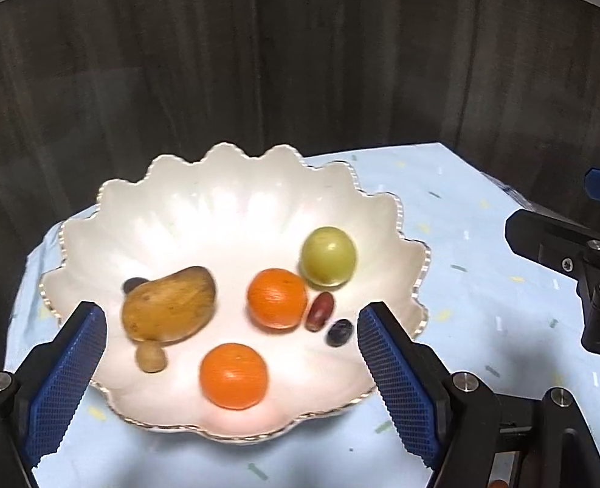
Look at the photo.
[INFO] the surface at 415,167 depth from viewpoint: 46.3 cm
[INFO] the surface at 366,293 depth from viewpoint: 30.0 cm
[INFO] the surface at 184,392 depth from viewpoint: 23.4 cm
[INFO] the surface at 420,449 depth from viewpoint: 7.5 cm
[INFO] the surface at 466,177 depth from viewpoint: 44.3 cm
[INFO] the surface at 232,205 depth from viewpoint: 36.3 cm
